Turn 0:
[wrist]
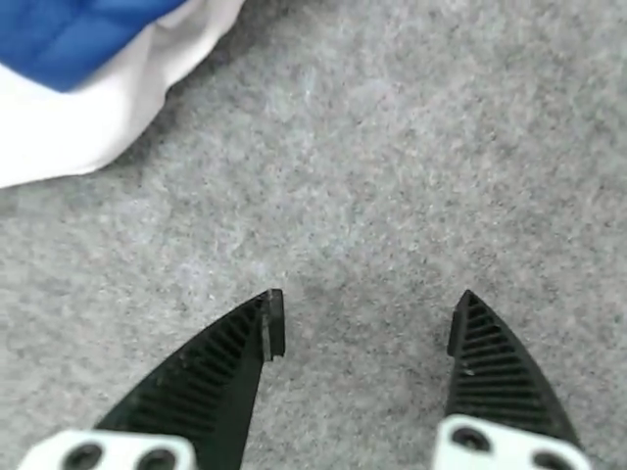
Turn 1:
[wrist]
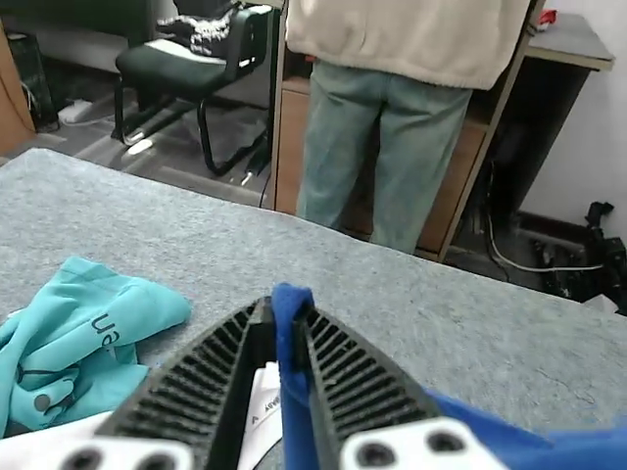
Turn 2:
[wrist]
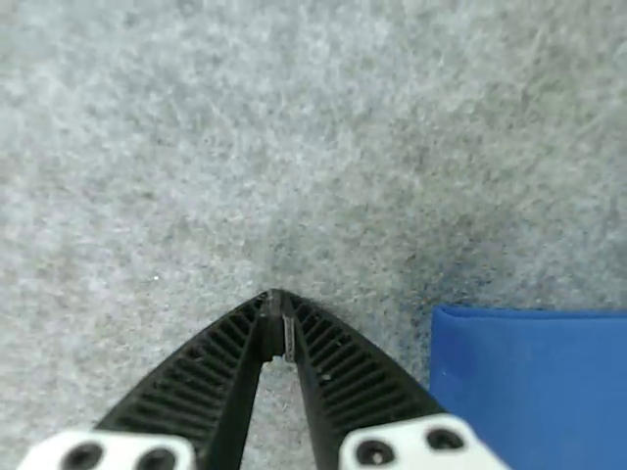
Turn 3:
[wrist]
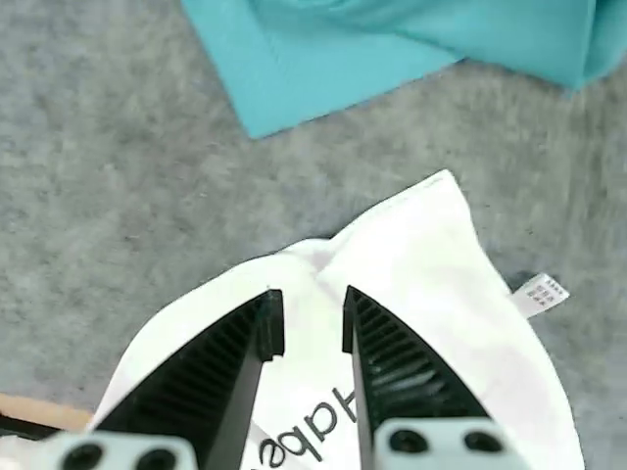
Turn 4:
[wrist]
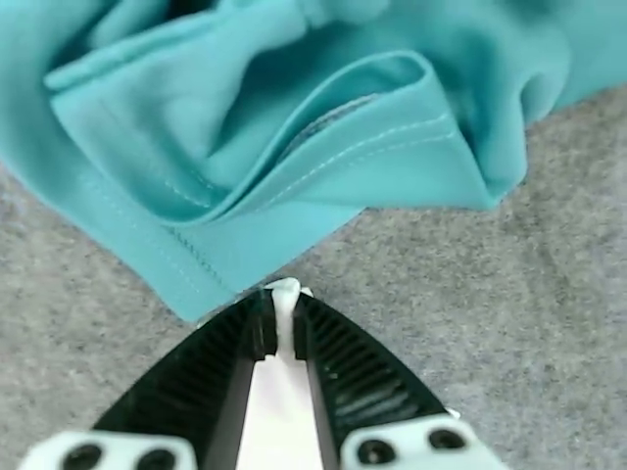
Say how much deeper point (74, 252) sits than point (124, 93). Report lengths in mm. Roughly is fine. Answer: Around 52 mm
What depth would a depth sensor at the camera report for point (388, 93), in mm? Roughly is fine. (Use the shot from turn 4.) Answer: Around 77 mm
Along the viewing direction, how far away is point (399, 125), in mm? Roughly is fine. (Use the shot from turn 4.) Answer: Around 85 mm
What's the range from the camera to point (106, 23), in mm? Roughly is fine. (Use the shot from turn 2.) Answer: Around 92 mm
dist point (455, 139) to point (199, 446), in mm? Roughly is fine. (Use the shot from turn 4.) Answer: Around 74 mm
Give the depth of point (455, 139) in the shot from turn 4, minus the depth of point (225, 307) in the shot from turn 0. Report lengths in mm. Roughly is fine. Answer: -45 mm
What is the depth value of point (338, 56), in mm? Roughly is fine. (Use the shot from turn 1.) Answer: Around 836 mm
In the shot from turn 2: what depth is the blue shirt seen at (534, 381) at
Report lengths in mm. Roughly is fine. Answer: Around 122 mm
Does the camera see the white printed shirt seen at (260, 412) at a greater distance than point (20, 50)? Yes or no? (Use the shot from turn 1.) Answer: No
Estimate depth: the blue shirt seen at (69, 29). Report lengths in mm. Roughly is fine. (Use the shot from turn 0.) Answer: Around 91 mm
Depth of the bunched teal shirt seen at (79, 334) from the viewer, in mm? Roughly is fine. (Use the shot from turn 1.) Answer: Around 309 mm
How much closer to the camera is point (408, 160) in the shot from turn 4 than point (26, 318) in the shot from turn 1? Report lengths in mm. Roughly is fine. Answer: 209 mm
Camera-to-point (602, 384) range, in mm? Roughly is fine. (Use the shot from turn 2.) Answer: Around 123 mm
